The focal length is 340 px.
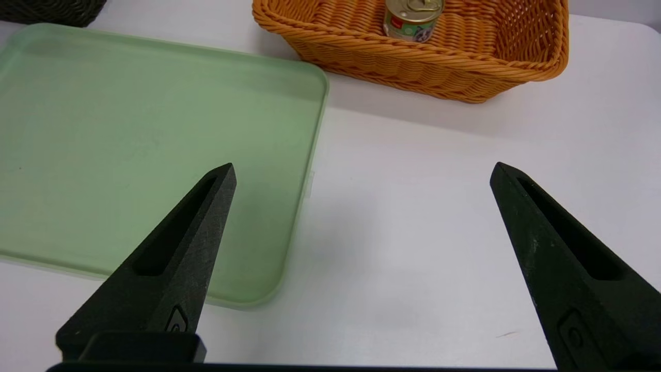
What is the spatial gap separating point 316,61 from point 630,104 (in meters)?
0.37

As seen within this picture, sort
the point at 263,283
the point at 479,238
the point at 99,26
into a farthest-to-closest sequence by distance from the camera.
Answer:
the point at 99,26, the point at 479,238, the point at 263,283

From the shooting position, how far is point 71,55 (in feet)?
1.30

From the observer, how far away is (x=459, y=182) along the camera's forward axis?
1.116 ft

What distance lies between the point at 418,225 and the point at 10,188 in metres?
0.40

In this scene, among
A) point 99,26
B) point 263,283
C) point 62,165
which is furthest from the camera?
point 99,26

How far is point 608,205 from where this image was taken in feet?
1.09

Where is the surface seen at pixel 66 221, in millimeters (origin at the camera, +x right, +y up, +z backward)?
(-253, -31, -314)

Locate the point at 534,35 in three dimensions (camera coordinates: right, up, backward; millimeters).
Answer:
(205, 156, -339)

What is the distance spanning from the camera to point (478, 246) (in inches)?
12.34

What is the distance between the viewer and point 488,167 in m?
0.35

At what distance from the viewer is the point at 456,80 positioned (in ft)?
1.09

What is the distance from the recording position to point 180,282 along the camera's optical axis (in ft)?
0.24

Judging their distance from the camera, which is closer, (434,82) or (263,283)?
(263,283)

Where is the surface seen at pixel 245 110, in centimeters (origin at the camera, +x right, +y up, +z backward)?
(-9.7, 8.5, -36.8)

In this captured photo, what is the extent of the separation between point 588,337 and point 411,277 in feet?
0.78

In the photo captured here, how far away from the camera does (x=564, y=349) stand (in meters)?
0.08

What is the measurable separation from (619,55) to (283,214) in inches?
18.13

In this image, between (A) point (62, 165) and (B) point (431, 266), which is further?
(A) point (62, 165)

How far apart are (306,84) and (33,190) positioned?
29.6 centimetres

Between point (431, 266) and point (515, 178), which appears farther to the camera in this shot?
point (431, 266)

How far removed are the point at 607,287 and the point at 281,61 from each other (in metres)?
0.38

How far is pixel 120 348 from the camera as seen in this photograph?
0.180 feet
